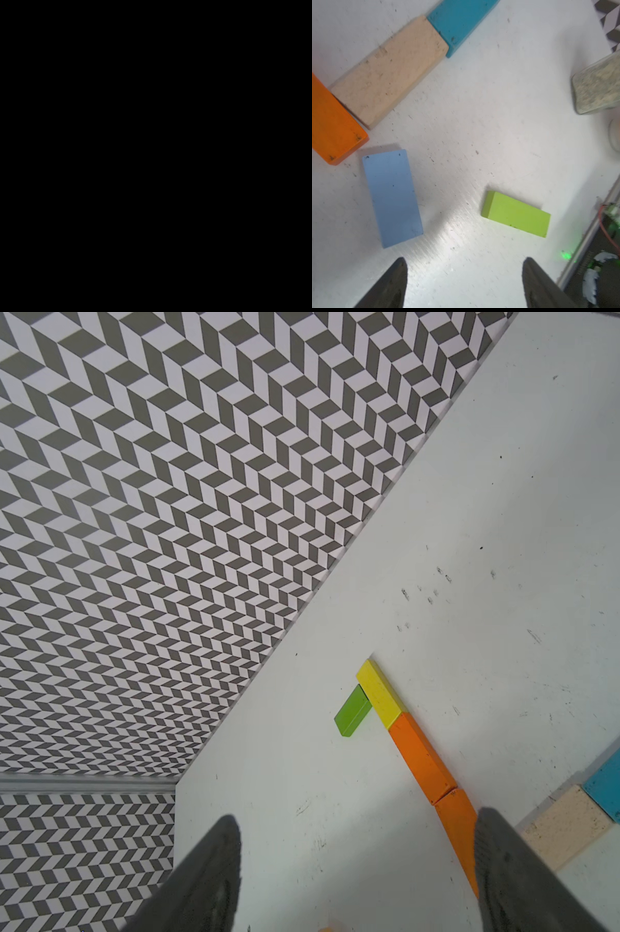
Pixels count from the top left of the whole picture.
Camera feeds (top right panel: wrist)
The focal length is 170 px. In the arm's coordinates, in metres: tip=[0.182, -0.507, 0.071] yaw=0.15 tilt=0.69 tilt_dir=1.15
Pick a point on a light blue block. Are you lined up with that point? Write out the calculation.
Light blue block: at (392, 199)
Spot straight below the gripper: (431, 236)
Gap right in the picture ≈ -0.031 m
Gap up in the picture ≈ 0.029 m
Picture right, in the arm's axes = (cos(yaw), sin(yaw)) = (cos(0.15), sin(0.15)) = (0.989, 0.149)
Picture up, in the arm's axes = (-sin(yaw), cos(yaw)) = (-0.149, 0.989)
Move = gap right * picture right + gap up * picture up = -0.031 * (0.989, 0.149) + 0.029 * (-0.149, 0.989) = (-0.035, 0.024) m
Target = tip + move = (0.182, -0.507) + (-0.035, 0.024) = (0.147, -0.483) m
Length of the move = sqrt((-0.035)^2 + 0.024^2) = 0.042 m
Lined up (within 0.02 m)? 0.042 >= 0.02, so no
